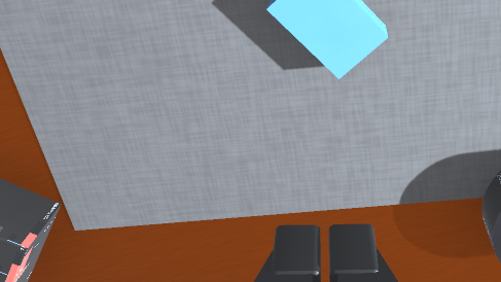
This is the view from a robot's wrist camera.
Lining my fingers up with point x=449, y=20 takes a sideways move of 7 cm to the right.
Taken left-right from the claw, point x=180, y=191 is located 9 cm to the left.
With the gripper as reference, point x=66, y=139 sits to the left.
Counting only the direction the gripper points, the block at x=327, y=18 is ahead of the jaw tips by 17 cm.
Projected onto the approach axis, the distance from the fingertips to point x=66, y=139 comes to 19 cm.
